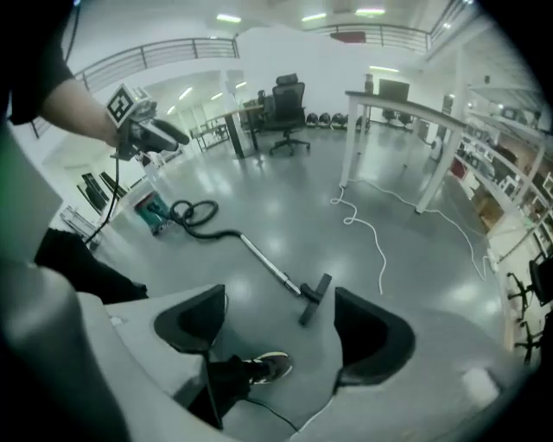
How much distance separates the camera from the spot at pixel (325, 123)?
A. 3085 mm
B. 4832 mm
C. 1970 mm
A
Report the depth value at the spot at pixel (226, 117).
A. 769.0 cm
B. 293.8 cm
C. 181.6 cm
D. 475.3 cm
C
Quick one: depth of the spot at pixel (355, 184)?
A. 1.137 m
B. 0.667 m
A
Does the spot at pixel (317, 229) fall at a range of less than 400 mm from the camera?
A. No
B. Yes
A
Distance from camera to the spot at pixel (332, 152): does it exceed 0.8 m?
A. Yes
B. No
A
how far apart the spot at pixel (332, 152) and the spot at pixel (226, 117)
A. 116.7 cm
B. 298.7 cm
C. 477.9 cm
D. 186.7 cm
D
